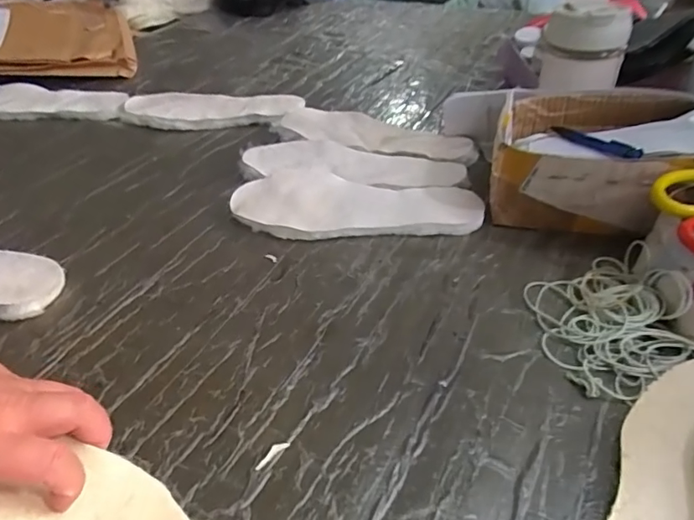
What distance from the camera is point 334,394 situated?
37.6 cm

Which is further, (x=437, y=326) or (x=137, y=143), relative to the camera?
(x=137, y=143)

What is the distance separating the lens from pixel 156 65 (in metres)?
0.95

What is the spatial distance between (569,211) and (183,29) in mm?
941

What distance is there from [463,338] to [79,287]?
13.93 inches

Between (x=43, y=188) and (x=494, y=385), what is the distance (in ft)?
1.88

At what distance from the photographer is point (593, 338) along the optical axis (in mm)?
389

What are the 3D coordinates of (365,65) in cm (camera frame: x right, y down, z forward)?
(3.2, -33.2, 87.6)

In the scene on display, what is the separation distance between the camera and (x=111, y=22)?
99.9 cm

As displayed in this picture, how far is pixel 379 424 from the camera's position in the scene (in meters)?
0.35

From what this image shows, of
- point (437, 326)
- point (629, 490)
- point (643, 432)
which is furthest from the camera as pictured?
point (437, 326)

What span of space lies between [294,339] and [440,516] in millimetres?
176

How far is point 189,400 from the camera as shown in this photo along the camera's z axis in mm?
377

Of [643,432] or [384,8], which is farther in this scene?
[384,8]

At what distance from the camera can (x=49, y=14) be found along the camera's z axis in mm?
997

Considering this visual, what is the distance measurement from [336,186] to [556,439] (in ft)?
1.10

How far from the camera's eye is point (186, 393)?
0.38 metres

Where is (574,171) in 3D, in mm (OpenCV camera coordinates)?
(198, -77, 446)

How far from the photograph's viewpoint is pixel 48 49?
0.98 metres

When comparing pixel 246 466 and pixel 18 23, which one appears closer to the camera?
pixel 246 466

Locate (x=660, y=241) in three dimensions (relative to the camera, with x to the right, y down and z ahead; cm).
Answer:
(25.5, -1.5, 41.7)

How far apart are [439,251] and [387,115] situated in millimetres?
331

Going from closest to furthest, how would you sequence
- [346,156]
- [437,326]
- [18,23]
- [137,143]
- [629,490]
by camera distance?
[629,490], [437,326], [346,156], [137,143], [18,23]
